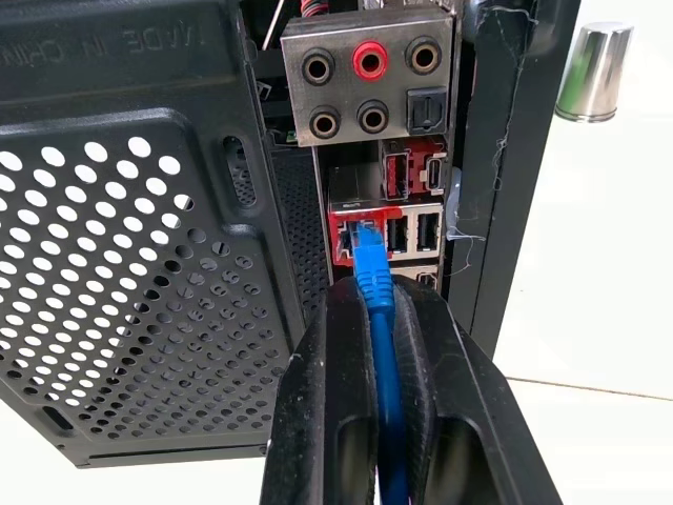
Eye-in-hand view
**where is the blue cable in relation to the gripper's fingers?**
the blue cable is between the two black gripper fingers.

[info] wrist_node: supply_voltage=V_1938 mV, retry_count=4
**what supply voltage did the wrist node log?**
the wrist node logged a supply voltage of V_1938 mV.

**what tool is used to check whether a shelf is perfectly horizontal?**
a spirit level

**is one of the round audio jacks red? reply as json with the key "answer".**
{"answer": "yes"}

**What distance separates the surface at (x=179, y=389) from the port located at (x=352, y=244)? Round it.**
4in.

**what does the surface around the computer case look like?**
a plain white surface

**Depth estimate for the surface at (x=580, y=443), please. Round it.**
8in.

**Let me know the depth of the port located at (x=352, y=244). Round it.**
5in.

